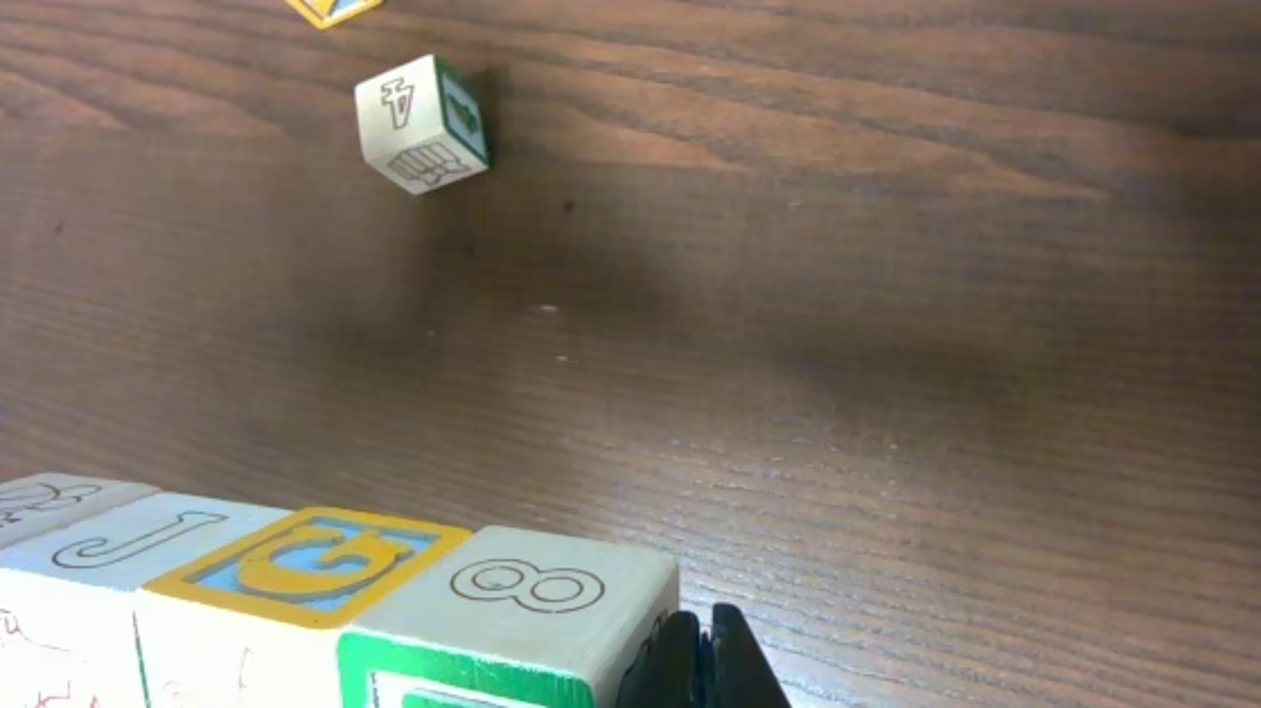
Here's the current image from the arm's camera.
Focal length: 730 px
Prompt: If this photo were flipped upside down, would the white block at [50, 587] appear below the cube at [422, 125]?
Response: no

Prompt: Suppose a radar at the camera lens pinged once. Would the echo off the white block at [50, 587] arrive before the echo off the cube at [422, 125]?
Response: yes

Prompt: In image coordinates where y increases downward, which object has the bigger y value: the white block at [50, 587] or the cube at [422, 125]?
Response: the white block

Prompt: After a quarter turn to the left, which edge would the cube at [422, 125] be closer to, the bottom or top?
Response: bottom

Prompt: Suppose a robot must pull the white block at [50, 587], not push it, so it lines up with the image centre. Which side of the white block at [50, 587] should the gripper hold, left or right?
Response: right

